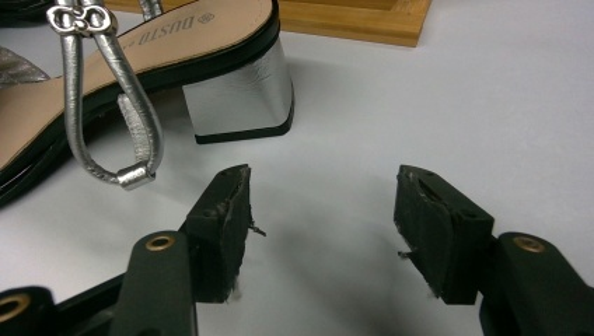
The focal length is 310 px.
Query: How far is the spot at pixel <412, 140> away from the rack at pixel <350, 21>? Report lengths in cm.
Result: 9.1
Query: How far is the spot at pixel <366, 311> away from the spot at pixel <69, 259>? Report lengths in cm.
Result: 12.5
Query: How far is the spot at pixel <339, 256> away from the spot at pixel <128, 158>? Report lengths in cm.
Result: 12.0
Query: How far is the spot at pixel <287, 312> away from the spot at pixel <83, 277>? Report lengths in cm.
Result: 8.7
